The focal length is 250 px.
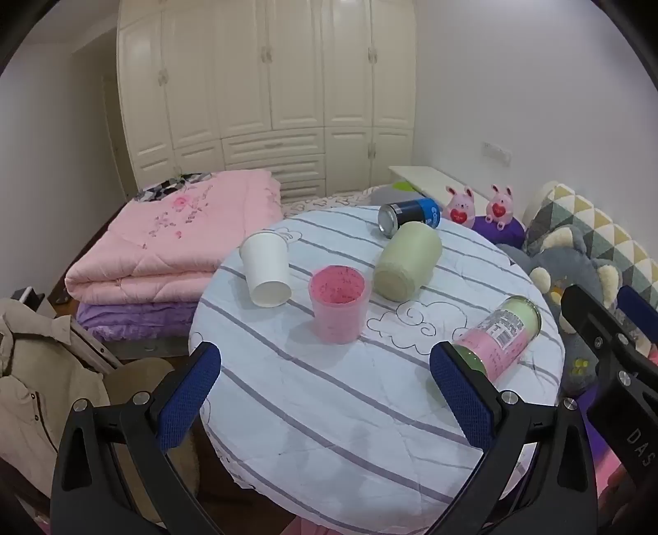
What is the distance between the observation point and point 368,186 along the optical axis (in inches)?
80.08

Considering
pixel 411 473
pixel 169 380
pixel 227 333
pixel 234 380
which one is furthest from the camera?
pixel 227 333

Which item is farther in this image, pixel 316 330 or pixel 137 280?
pixel 137 280

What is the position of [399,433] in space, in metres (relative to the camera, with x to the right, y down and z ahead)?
(0.069, 0.146, 0.187)

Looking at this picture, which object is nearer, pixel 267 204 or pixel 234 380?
pixel 234 380

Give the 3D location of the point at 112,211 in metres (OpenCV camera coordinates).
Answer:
(-2.741, -0.772, 2.387)

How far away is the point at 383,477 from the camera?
0.509 ft

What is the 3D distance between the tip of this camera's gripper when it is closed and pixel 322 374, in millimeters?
132

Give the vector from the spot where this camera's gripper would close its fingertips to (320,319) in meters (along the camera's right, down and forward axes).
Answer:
(-0.003, 0.016, 0.131)

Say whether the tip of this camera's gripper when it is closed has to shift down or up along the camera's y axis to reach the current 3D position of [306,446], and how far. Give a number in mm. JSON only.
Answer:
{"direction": "down", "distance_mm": 118}

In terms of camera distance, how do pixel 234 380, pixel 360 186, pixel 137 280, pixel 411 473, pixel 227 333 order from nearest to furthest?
pixel 411 473
pixel 234 380
pixel 227 333
pixel 137 280
pixel 360 186

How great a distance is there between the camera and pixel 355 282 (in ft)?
0.925

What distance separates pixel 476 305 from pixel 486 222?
63.6 cm

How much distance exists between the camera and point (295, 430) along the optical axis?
7.66 inches

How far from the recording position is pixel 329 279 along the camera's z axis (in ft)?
0.945

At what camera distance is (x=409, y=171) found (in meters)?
1.554

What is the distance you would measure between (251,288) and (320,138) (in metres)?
1.753

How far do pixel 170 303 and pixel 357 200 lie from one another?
122.1 centimetres

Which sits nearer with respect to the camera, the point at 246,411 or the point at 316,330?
the point at 246,411

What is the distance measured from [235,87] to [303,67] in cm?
49.5

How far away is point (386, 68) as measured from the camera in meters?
1.432

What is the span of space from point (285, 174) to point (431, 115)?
121.5cm

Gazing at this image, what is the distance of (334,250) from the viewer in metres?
0.416

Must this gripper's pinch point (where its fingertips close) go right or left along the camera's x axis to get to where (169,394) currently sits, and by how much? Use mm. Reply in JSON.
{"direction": "left", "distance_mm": 51}

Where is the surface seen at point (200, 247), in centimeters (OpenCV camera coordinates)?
(-38.7, -7.4, 73.7)

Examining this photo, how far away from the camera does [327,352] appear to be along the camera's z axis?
10.44 inches

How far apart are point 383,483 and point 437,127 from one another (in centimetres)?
195.8
